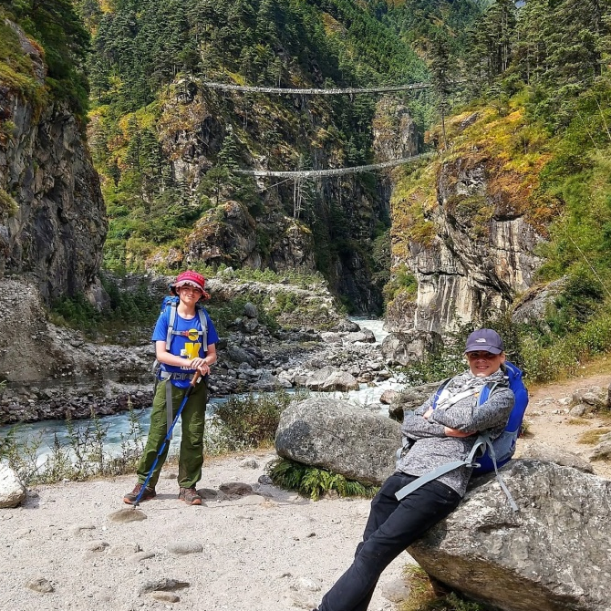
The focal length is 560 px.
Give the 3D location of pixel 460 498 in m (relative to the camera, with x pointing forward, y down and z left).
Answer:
(2.93, 1.03, -0.83)

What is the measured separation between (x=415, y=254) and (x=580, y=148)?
43.1 ft

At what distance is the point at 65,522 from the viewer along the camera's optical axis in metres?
4.72

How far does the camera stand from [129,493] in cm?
537

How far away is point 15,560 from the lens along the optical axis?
389cm

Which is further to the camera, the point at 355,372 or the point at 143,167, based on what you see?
the point at 143,167

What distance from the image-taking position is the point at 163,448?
535 centimetres

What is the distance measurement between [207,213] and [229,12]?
3251 centimetres

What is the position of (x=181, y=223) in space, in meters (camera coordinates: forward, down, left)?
(49.15, -7.12, 10.75)

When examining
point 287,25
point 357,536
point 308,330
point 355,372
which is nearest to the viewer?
point 357,536

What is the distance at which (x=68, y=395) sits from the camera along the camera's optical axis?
17319 mm

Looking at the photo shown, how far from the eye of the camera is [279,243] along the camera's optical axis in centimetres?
5713

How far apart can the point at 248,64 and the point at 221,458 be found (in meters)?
63.6

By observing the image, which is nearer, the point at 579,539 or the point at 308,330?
the point at 579,539

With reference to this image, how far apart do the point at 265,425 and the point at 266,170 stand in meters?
52.5

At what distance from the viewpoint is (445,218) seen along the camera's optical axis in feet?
78.9

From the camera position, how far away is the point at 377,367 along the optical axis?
76.5 feet

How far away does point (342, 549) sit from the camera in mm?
4467

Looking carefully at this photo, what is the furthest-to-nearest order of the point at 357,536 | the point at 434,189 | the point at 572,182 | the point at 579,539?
the point at 434,189, the point at 572,182, the point at 357,536, the point at 579,539

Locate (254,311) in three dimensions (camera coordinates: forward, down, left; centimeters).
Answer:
(3448, 37, 310)

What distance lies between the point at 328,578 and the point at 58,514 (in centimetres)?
250

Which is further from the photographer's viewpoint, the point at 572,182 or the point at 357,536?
the point at 572,182

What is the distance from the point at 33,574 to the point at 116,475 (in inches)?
123
